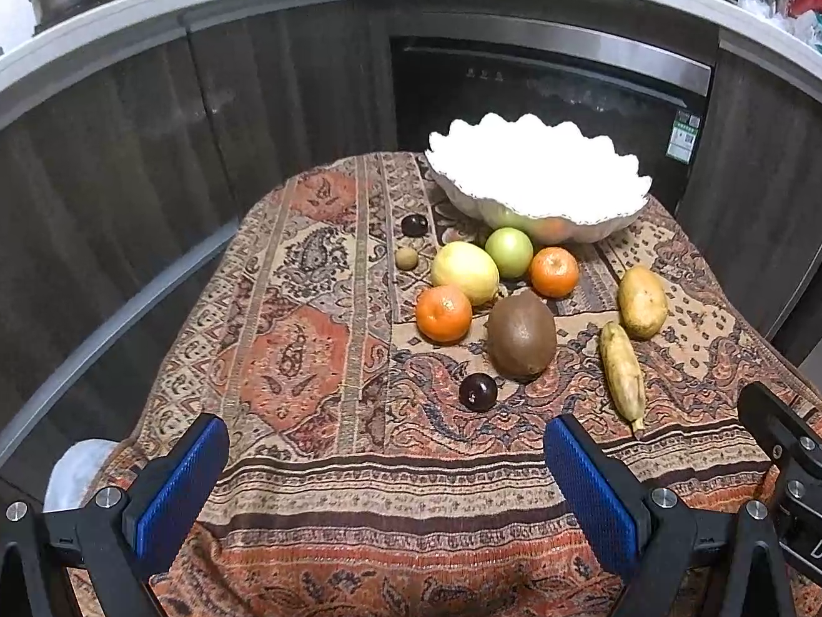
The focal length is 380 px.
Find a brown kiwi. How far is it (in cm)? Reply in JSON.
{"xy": [520, 321], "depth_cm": 27.0}
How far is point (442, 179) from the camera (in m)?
0.392
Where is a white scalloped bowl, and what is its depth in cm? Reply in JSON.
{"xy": [600, 197], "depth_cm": 43.5}
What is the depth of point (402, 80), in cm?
68.1
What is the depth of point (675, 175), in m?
0.482
